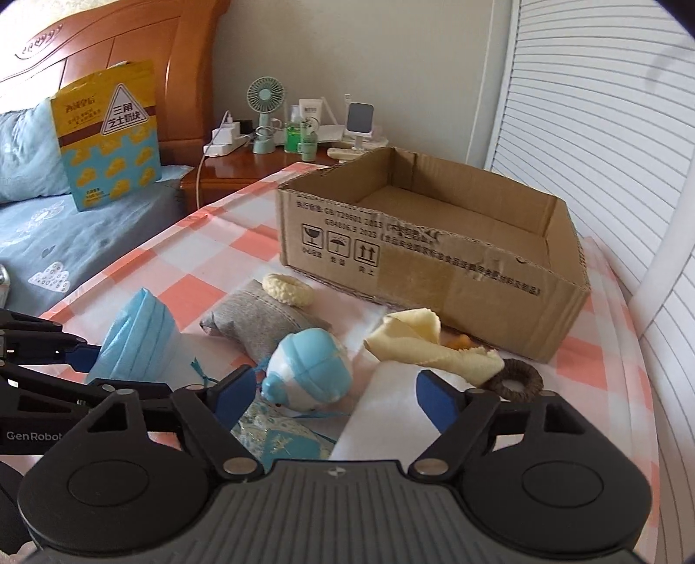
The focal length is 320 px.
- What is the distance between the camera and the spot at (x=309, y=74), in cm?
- 82.3 centimetres.
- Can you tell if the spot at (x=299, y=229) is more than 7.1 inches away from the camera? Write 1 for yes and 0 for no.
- 1
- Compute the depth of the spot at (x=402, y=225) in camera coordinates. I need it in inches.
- 8.5 inches.
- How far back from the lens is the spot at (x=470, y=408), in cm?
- 8.1 centimetres.
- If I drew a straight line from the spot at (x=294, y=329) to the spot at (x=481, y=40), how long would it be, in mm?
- 1044 millimetres.
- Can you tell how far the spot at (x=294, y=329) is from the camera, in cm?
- 22.5 centimetres.
